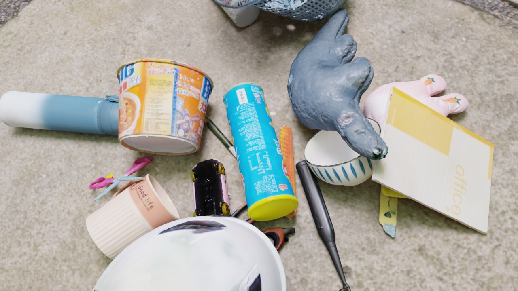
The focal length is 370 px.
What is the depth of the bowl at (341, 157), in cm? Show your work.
Edges: (309, 139), (363, 182)
True size ≈ 10.1 cm
Size in the image = √((363 − 309)² + (182 − 139)²) = 69 px
Distance = focal length × true size ÷ size in the image = 370 × 10.1 ÷ 69 = 54.2 cm
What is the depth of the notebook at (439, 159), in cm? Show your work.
Edges: (391, 88), (486, 232)
True size ≈ 24.4 cm
Size in the image = √((486 − 391)² + (232 − 88)²) = 173 px
Distance = focal length × true size ÷ size in the image = 370 × 24.4 ÷ 173 = 52.2 cm
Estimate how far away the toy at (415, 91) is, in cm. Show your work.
Edges: (363, 113), (465, 97)
True size ≈ 16.4 cm
Size in the image = √((465 − 363)² + (113 − 97)²) = 103 px
Distance = focal length × true size ÷ size in the image = 370 × 16.4 ÷ 103 = 58.9 cm
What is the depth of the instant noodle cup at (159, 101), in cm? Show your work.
Edges: (165, 59), (165, 155)
True size ≈ 14.9 cm
Size in the image = 155 − 59 = 96 px
Distance = focal length × true size ÷ size in the image = 370 × 14.9 ÷ 96 = 57.4 cm
